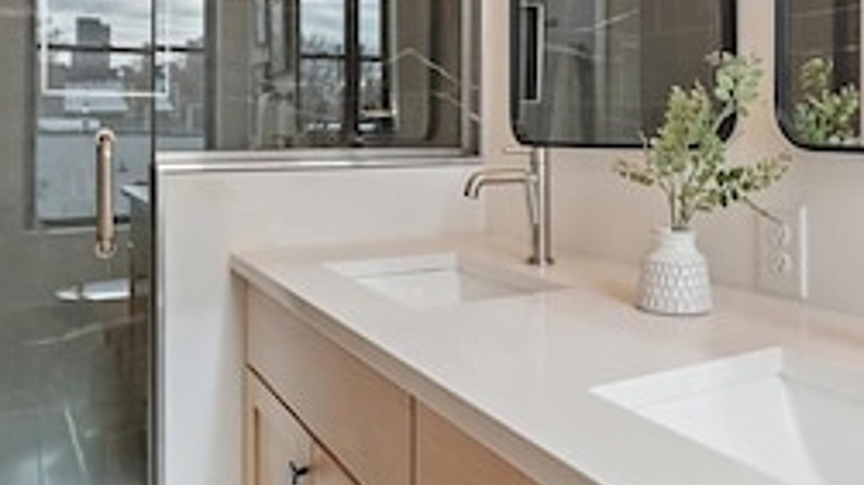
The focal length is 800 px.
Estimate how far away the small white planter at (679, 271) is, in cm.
106.1
